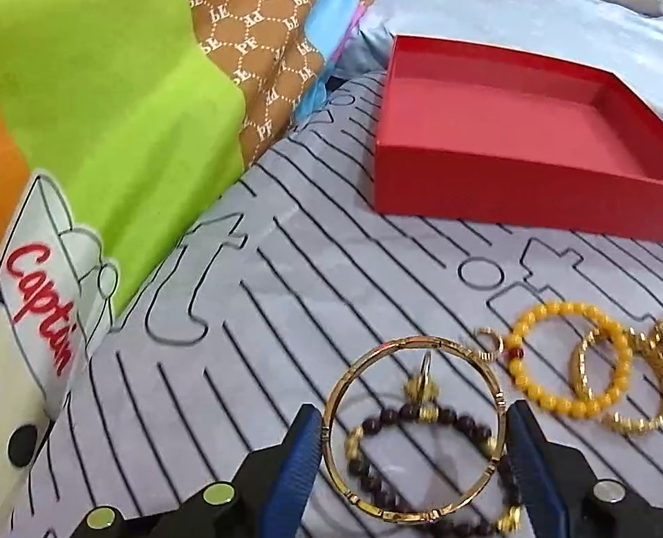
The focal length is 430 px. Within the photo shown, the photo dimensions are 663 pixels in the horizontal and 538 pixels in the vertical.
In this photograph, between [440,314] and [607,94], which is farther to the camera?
[607,94]

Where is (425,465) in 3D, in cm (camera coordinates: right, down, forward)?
(3.5, 7.7, 15.1)

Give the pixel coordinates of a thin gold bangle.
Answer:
(418, 341)

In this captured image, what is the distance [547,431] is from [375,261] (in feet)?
0.403

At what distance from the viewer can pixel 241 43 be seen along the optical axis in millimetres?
282

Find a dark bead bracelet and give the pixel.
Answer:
(460, 419)

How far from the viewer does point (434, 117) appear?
346 mm

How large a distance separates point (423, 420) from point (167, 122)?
225 millimetres

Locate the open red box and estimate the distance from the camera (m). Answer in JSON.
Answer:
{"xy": [536, 197], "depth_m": 0.227}

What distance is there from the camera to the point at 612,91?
0.352 meters

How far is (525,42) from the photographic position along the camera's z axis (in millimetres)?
433

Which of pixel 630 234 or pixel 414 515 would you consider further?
pixel 630 234

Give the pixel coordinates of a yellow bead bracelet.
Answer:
(515, 362)

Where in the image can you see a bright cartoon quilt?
(31, 92)

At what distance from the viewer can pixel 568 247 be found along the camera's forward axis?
0.754 ft

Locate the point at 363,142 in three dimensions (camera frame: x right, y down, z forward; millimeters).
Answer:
(22, -97, 315)

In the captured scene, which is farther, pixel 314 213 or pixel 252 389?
pixel 314 213

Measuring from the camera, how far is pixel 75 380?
0.187m

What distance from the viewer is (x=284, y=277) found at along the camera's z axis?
0.726 ft

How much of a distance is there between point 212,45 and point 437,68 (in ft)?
0.777

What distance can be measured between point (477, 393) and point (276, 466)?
114 mm

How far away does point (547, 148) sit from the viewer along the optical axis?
0.314 m
